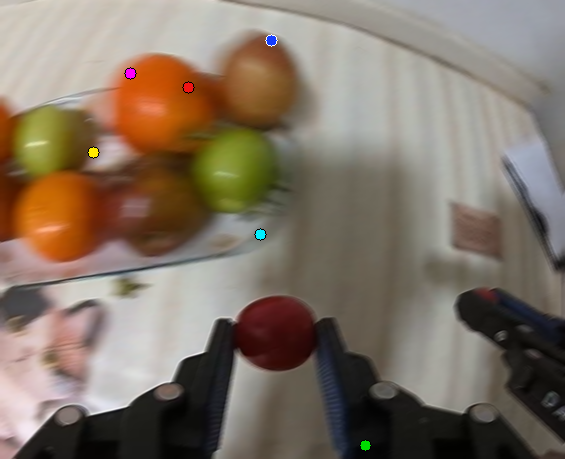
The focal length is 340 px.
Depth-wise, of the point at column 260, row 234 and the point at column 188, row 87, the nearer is the point at column 188, row 87.
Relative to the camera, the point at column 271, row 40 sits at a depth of 20.3 centimeters.
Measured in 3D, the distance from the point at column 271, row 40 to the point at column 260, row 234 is 13.7 centimeters.
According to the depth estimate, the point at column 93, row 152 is 23.7 centimeters from the camera.
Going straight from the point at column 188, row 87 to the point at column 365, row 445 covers 20.6 centimeters.
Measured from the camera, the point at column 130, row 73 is 19.5 centimeters away.
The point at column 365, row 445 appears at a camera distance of 6.0 centimeters.
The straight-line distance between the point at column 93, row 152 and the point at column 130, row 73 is 7.9 centimeters.
